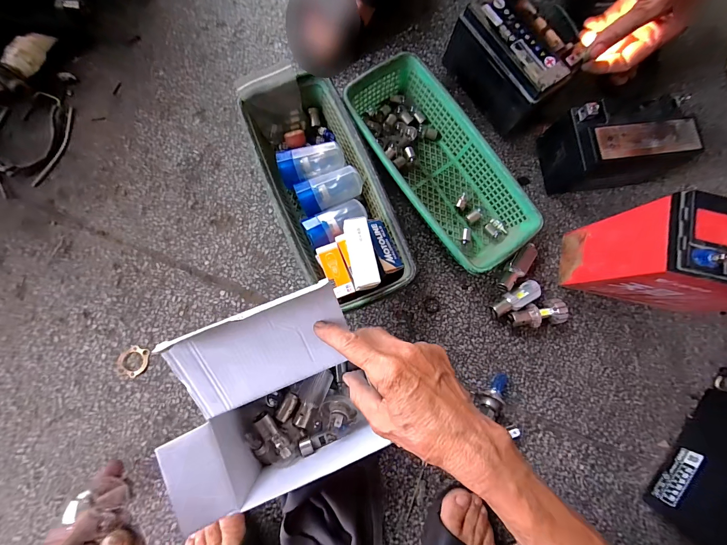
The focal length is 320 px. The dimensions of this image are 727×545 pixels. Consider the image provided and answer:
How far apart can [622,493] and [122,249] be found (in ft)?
2.38

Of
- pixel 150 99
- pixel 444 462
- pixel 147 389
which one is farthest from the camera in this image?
pixel 150 99

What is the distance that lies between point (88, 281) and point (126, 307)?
0.06m

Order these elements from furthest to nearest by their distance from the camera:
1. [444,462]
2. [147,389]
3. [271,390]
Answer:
[147,389] → [271,390] → [444,462]

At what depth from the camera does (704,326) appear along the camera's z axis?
0.45 meters

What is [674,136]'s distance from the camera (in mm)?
381

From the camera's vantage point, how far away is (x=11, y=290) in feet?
1.29

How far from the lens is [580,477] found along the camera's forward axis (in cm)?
41.9

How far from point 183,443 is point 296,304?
159 millimetres

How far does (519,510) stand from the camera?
0.21 metres

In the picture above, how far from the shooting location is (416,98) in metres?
0.45

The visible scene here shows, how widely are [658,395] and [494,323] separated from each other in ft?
0.82

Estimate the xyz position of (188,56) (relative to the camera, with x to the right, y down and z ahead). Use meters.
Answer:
(-0.248, -0.306, 0.450)

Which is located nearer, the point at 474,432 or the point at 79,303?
the point at 474,432

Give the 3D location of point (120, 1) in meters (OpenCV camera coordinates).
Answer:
(-0.342, -0.382, 0.449)

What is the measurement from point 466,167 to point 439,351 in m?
0.30

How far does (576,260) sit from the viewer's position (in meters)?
0.42

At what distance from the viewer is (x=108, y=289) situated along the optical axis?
1.323 ft

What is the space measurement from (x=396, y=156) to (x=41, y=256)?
477 mm

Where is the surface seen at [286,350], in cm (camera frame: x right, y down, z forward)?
(-7.1, 7.3, 29.7)

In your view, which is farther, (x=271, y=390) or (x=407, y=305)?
(x=407, y=305)

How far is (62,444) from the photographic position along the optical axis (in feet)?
1.24
